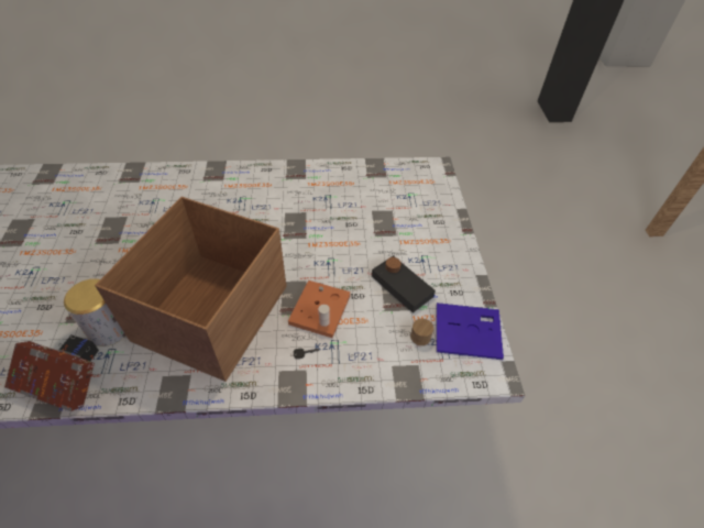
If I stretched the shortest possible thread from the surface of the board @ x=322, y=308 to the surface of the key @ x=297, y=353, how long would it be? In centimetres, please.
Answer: 3.0
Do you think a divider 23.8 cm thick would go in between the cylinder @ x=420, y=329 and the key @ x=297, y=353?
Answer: no
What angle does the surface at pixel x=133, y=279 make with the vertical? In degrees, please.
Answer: 0
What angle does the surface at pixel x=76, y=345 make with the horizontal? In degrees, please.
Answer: 0
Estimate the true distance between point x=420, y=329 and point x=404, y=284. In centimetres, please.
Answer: 11.3
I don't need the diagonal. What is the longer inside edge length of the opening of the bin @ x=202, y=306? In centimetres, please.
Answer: 21.9
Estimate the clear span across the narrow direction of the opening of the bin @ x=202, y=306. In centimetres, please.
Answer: 19.6
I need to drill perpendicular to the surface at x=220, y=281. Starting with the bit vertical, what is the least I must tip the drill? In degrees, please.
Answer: 0
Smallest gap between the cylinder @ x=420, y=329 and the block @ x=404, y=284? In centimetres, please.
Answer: 3.5
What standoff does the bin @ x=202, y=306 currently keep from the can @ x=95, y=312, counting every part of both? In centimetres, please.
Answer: 1.2
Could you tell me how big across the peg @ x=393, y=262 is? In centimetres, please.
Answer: 3.0
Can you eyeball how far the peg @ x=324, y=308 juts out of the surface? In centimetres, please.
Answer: 4.2
